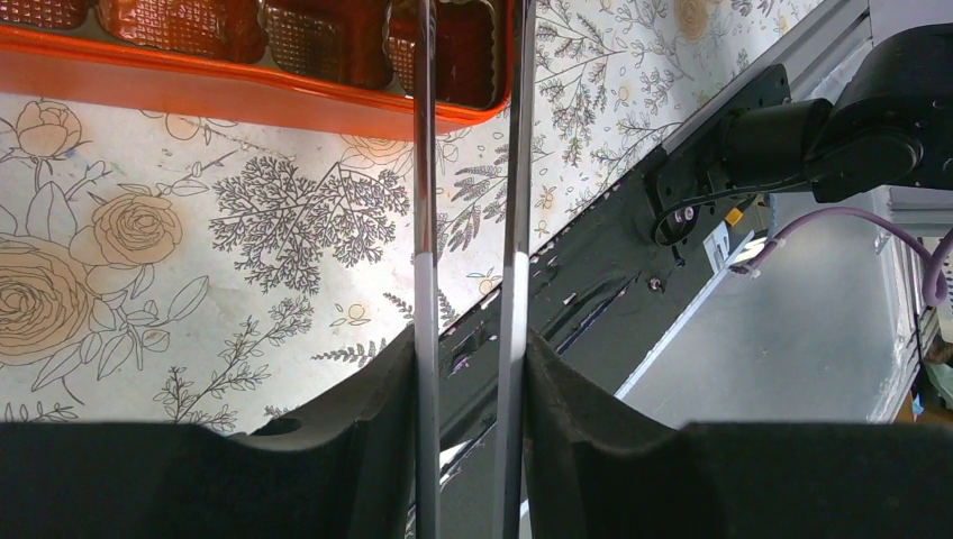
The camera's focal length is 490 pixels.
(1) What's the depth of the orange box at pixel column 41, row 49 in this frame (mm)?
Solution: It's about 117 millimeters away.
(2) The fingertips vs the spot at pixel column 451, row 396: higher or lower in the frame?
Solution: In the frame, the fingertips appear higher than the spot at pixel column 451, row 396.
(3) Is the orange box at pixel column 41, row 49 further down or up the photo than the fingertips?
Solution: In the photo, the orange box at pixel column 41, row 49 appears further up.
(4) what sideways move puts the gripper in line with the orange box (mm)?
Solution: 105 millimeters to the left or so.
